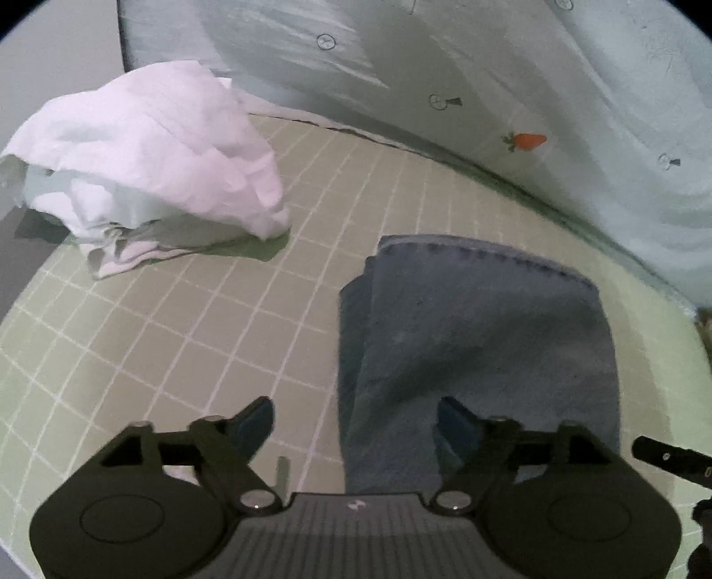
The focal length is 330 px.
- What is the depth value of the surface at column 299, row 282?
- Depth: 279 millimetres.
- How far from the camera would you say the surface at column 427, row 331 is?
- Approximately 213 millimetres.
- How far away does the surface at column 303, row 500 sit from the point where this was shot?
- The camera is 59 millimetres from the surface at column 303, row 500.
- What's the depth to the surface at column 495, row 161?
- 434 millimetres.
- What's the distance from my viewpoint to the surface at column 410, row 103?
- Close to 405 millimetres.
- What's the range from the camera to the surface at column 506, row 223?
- About 421 millimetres from the camera.
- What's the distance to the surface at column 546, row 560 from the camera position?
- About 37 millimetres from the camera.
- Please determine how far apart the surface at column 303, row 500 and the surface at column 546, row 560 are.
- It comes to 48 millimetres.
